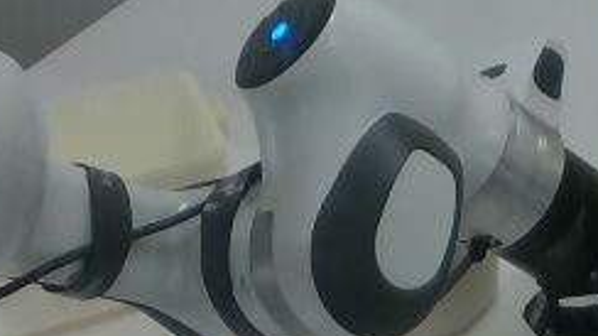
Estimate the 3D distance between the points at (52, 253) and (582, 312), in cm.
35.7
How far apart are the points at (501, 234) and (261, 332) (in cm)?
14.6
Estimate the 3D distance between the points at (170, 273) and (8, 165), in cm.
20.4
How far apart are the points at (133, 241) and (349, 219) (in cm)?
12.5
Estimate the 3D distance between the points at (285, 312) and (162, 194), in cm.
10.7
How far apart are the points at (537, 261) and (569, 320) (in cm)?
8.4
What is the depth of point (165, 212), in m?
0.78
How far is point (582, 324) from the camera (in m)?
0.92
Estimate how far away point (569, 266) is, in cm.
85.7
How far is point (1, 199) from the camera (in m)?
0.58
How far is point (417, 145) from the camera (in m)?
0.73
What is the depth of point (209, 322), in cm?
78.4
